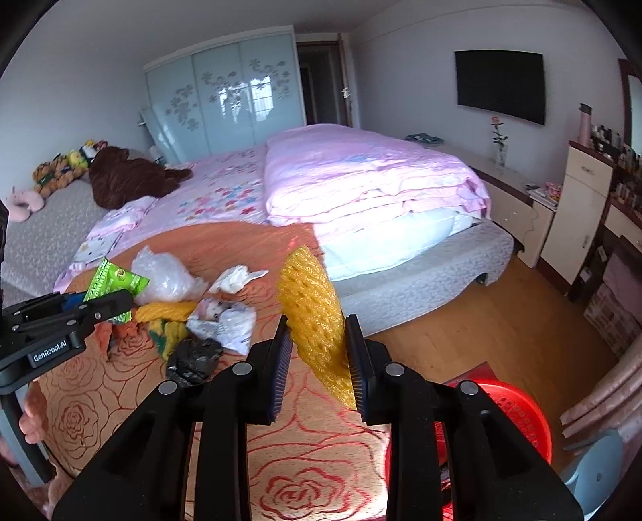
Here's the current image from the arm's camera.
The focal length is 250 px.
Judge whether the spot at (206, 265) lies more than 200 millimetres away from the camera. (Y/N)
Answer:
Y
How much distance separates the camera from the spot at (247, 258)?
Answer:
approximately 386 millimetres
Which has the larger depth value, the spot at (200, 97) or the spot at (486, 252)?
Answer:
the spot at (200, 97)
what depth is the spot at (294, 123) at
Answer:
approximately 3247 millimetres
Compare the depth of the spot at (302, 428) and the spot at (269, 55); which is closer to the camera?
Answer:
the spot at (302, 428)
